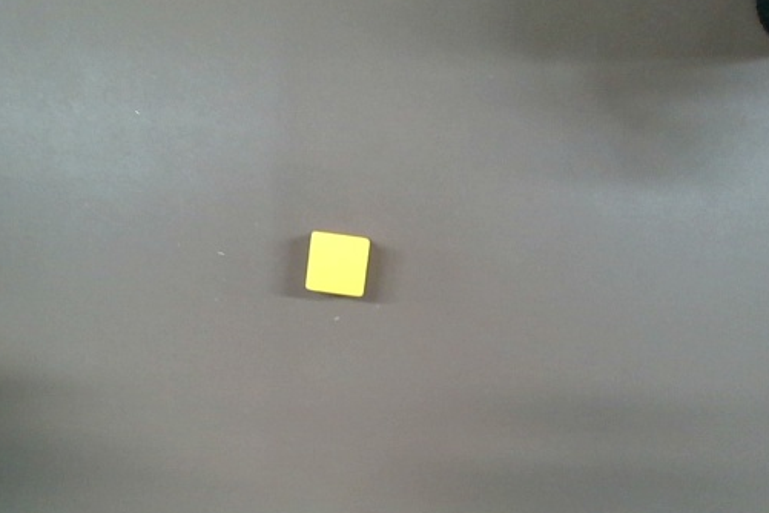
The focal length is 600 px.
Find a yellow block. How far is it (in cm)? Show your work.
Location: (339, 255)
Edge pixels: (333, 294), (341, 235)
Size in pixels = √((341 - 333)² + (294 - 235)²) = 60 px
Real size ≈ 5.0 cm
Distance from the camera = focal length · real size / size in pixels = 600 · 5.0 / 60 = 50.0 cm
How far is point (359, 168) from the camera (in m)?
0.54
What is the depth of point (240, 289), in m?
0.56
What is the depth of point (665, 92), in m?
0.52
